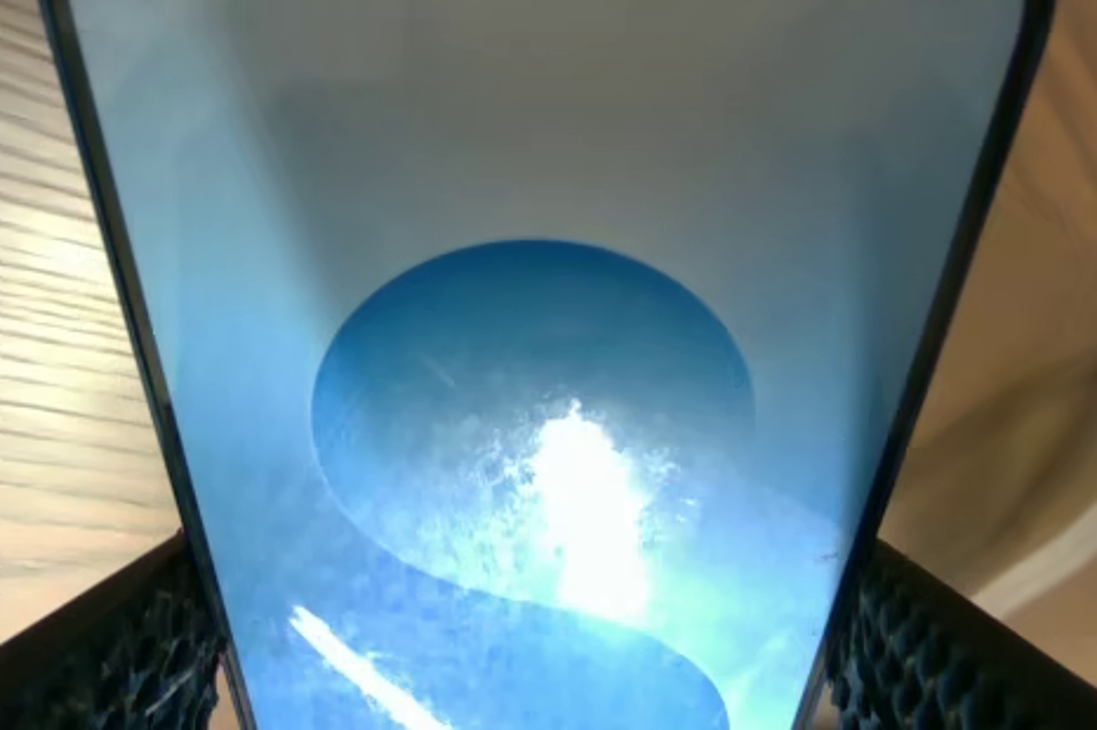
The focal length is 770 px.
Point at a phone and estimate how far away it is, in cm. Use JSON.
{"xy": [542, 144], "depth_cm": 6.6}
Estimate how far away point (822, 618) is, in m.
0.088
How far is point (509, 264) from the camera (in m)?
0.071
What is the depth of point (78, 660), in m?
0.065
